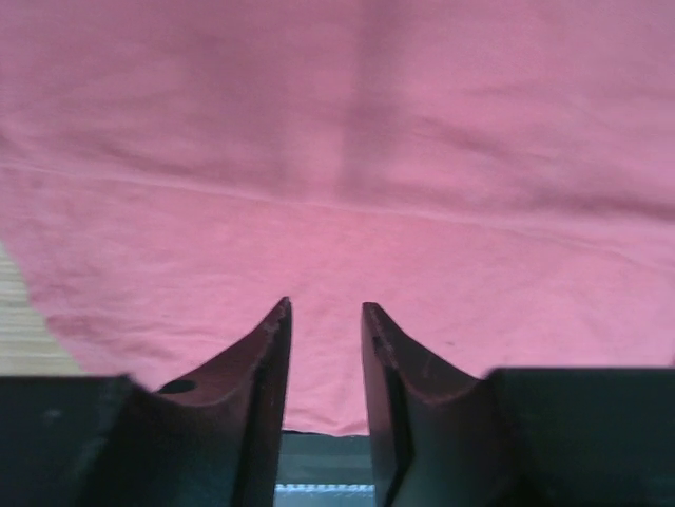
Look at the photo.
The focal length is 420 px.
Need depth of the point at (479, 182) from the camera.
[A] 13.6 cm [B] 19.7 cm
B
Need depth of the point at (547, 118) from the camera.
[A] 72.2 cm [B] 45.1 cm [C] 17.7 cm [D] 28.2 cm
C
Need depth of the point at (566, 286) from the camera.
[A] 46.2 cm [B] 24.8 cm
B
Need depth of the point at (135, 354) from the camera.
[A] 27.6 cm [B] 48.1 cm
A
